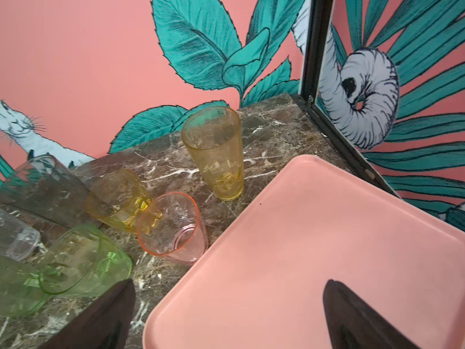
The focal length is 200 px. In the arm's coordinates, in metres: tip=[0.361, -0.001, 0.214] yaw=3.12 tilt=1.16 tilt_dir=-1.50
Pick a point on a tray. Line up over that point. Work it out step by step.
Tray: at (321, 227)
Where the gripper would land: (259, 328)
Error right in the image ≈ 0.110 m
Error up in the image ≈ 0.116 m
Image right, in the arm's axes = (cos(yaw), sin(yaw)) = (cos(3.12), sin(3.12)) = (-1.000, 0.022)
Image up, in the arm's axes = (-sin(yaw), cos(yaw)) = (-0.022, -1.000)
Move = error right * image right + error up * image up = 0.110 * (-1.000, 0.022) + 0.116 * (-0.022, -1.000) = (-0.113, -0.114) m
Target = tip + move = (0.361, -0.001) + (-0.113, -0.114) = (0.248, -0.115) m
Length of the move = sqrt((-0.113)^2 + (-0.114)^2) = 0.161 m
Lined up before moving (within 0.02 m)? 0.161 >= 0.02, so no
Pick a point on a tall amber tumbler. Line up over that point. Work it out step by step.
Tall amber tumbler: at (221, 148)
Where the gripper would land: (259, 328)
Error right in the image ≈ -0.019 m
Error up in the image ≈ 0.167 m
Image right, in the arm's axes = (cos(yaw), sin(yaw)) = (cos(3.12), sin(3.12)) = (-1.000, 0.022)
Image up, in the arm's axes = (-sin(yaw), cos(yaw)) = (-0.022, -1.000)
Move = error right * image right + error up * image up = -0.019 * (-1.000, 0.022) + 0.167 * (-0.022, -1.000) = (0.015, -0.167) m
Target = tip + move = (0.361, -0.001) + (0.015, -0.167) = (0.376, -0.168) m
Length of the move = sqrt(0.015^2 + (-0.167)^2) = 0.168 m
Lined up before moving (within 0.02 m)? 0.168 >= 0.02, so no
